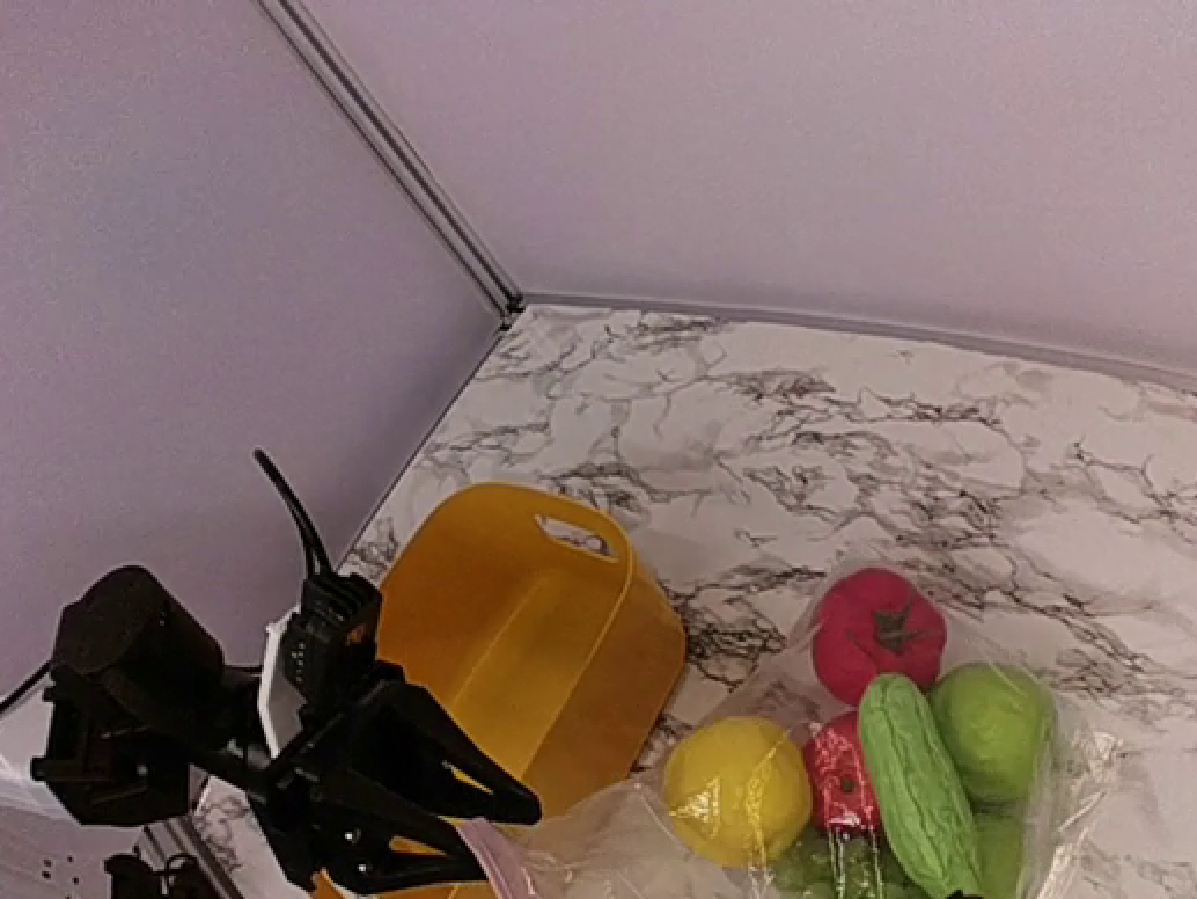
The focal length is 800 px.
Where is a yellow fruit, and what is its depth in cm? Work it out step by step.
Position in the image: (737, 788)
Endpoints: (665, 792), (811, 792)
Span in the image = 811 − 665 = 146 px
Physical span ≈ 7.5 cm
Depth = focal length × physical span / span in the image = 800 × 7.5 / 146 = 41.1 cm
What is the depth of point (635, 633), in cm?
47.9
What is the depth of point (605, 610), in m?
0.600
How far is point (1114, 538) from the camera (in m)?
0.473
